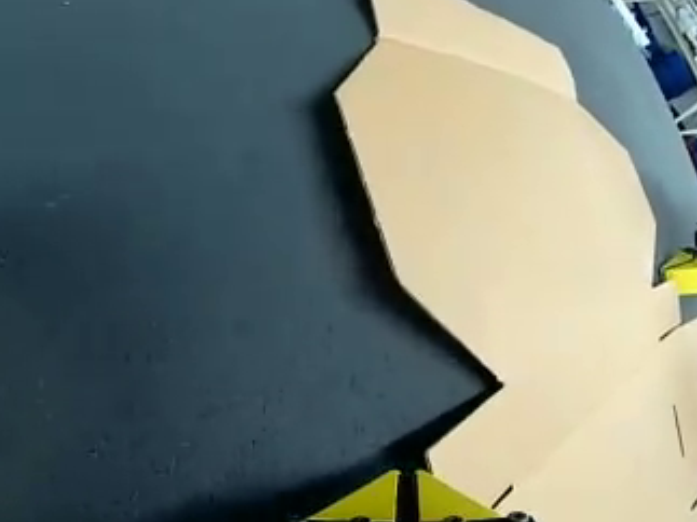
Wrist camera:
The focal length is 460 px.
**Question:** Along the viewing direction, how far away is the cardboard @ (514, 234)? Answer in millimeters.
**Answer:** 173 millimeters.

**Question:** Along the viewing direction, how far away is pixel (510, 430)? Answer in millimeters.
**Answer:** 140 millimeters.

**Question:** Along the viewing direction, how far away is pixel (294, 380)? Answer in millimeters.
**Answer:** 108 millimeters.

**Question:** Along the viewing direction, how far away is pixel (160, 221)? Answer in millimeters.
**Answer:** 101 millimeters.

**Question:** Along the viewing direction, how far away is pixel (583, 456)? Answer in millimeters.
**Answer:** 163 millimeters.

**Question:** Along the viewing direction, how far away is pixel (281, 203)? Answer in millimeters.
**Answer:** 121 millimeters.

